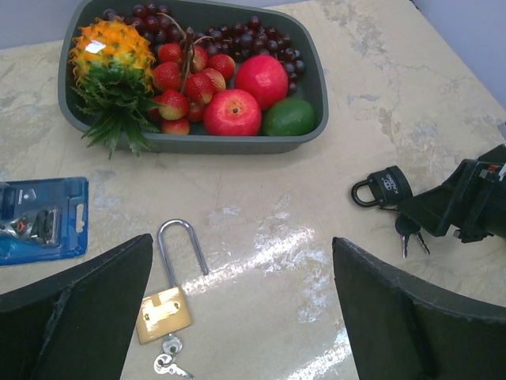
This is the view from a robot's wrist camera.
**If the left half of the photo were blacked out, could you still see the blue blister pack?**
No

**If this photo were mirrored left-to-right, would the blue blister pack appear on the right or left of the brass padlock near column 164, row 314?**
Right

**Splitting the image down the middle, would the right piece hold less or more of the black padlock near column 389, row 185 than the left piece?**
More

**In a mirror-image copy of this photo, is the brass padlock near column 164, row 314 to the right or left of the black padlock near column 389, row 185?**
Right

